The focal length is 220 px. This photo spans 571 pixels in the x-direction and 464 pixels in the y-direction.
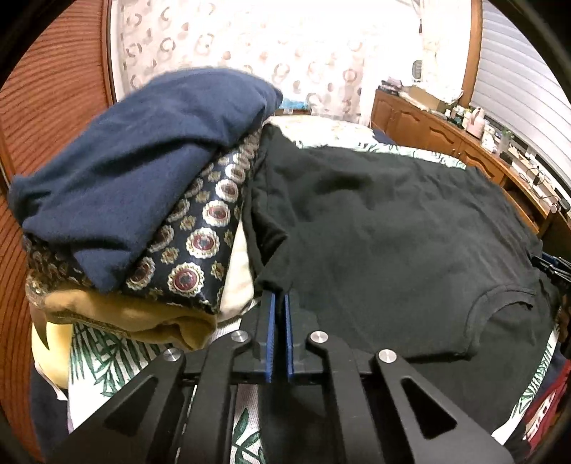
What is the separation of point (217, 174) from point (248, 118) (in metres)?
0.06

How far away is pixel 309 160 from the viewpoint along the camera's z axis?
192mm

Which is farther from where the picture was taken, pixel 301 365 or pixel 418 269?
pixel 418 269

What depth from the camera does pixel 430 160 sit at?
330 mm

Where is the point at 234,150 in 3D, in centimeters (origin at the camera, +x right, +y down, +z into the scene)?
(-3.4, -6.7, 15.1)

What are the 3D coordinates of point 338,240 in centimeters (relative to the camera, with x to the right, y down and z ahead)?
(4.4, 0.0, 16.2)

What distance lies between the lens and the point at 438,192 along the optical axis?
23.3 cm

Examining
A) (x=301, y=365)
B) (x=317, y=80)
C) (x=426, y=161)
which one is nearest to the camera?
(x=301, y=365)

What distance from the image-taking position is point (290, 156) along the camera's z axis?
0.20m

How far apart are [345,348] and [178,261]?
0.07m

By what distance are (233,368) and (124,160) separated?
0.12m

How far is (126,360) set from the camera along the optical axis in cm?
10.3

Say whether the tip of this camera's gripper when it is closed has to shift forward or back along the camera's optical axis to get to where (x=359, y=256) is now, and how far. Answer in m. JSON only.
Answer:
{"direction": "forward", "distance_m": 0.026}

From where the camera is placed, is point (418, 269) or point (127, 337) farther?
point (418, 269)

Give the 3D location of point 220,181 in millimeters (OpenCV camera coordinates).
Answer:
(-34, -34, 121)

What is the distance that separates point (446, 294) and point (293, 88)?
2003 millimetres

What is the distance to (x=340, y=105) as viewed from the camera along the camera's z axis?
5.676 ft

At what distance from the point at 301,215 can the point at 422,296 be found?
117 mm

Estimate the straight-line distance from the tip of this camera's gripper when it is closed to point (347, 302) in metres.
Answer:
0.04

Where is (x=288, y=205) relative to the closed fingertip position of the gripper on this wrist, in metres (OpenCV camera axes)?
(0.007, -0.063, 0.041)

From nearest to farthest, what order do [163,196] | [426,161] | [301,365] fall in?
[301,365] < [163,196] < [426,161]

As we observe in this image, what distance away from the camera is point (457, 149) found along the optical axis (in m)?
0.99

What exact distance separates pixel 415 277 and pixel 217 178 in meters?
0.16

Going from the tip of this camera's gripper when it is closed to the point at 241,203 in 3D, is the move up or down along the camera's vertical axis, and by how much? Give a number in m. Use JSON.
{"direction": "up", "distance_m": 0.056}

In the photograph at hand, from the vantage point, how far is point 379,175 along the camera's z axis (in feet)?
0.69

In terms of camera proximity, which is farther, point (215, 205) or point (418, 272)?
point (418, 272)

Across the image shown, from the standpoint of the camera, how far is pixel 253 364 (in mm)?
67
